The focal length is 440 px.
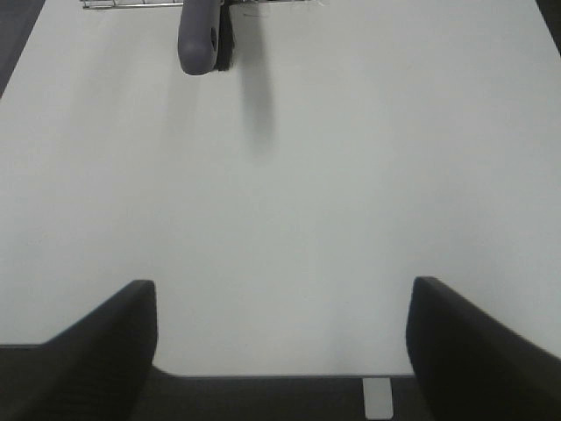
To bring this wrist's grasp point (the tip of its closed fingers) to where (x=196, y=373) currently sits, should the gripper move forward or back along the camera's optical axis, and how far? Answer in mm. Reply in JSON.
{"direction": "forward", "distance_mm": 215}

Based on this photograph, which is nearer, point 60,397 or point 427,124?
point 60,397

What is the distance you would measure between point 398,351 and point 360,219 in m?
0.114

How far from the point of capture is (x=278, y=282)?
368 millimetres

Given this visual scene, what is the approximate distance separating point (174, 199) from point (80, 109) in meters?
0.158

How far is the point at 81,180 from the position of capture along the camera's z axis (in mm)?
422

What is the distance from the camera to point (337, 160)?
1.403 ft

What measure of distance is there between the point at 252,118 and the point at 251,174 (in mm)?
68

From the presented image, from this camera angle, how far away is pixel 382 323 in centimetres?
35.0

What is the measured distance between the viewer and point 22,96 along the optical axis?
0.476 metres

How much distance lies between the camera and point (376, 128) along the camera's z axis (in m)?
0.446

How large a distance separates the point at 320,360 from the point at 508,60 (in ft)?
1.259

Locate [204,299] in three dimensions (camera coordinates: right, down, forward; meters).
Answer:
(-0.063, 0.086, 0.363)

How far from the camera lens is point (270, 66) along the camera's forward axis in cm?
49.2

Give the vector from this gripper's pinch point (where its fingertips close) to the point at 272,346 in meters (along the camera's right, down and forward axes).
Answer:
(-0.007, 0.087, 0.223)

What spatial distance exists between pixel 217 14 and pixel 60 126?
8.38 inches

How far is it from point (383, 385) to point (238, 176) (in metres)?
0.217

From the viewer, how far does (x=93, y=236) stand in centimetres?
39.2

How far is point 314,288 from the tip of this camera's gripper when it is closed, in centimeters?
25.1

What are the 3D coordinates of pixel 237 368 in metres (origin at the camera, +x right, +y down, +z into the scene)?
(-0.033, 0.132, 0.336)

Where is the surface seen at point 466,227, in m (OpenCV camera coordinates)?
(0.164, 0.028, 0.390)

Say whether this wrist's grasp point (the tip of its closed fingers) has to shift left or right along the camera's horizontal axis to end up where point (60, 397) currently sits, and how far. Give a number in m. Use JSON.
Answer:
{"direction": "left", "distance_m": 0.035}

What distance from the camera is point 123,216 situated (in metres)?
0.402

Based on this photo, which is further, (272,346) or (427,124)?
(427,124)

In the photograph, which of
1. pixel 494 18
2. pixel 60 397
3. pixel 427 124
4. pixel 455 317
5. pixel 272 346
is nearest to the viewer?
pixel 60 397

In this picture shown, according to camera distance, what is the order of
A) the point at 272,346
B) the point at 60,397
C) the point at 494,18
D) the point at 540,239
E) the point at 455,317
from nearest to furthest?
the point at 60,397, the point at 455,317, the point at 272,346, the point at 540,239, the point at 494,18
